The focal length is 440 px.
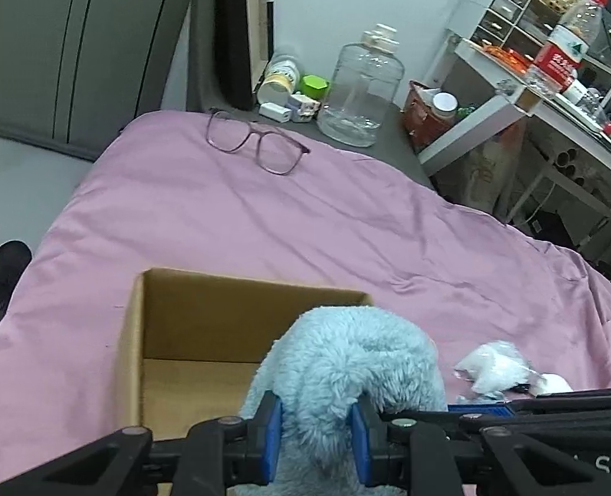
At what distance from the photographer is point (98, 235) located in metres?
0.372

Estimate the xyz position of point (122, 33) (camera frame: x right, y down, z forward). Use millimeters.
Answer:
(-479, -576, 990)

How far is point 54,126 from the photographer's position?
114.8 centimetres

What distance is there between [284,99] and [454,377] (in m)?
0.587

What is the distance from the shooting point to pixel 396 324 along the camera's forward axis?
16.2 cm

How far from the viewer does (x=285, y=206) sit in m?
0.500

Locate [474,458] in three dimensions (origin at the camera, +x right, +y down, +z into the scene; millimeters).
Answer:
(37, 46, 84)

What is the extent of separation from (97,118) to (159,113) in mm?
718

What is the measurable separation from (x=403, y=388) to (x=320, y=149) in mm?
514

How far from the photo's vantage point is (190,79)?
2.145 feet

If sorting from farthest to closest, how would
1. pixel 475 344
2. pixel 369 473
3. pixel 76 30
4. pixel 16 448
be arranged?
pixel 76 30 > pixel 475 344 > pixel 16 448 > pixel 369 473

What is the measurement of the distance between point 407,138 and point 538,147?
400 mm

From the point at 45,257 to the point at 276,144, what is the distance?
333mm

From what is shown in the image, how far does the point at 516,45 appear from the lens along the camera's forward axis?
2.726ft

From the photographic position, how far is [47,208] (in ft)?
3.314

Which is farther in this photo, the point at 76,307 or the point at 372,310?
the point at 76,307

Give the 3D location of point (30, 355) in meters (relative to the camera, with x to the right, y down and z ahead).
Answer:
(-0.200, 0.072, 0.266)

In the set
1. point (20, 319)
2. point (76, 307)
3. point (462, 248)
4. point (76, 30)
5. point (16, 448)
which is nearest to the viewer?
point (16, 448)

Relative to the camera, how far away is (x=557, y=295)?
601mm

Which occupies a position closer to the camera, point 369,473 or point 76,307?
point 369,473

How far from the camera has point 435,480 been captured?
7.0 cm

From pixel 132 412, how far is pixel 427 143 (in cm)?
83.1

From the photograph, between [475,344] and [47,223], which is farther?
[47,223]
